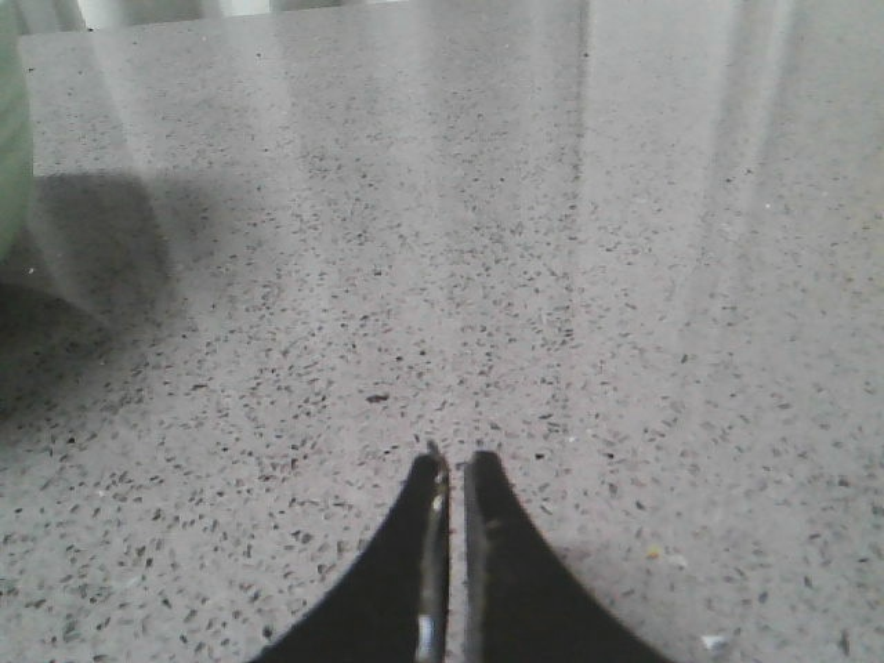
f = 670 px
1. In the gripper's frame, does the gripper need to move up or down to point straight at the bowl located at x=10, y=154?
up
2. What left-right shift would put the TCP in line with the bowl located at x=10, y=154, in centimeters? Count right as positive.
-12.8
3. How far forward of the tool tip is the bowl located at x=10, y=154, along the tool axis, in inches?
4.3
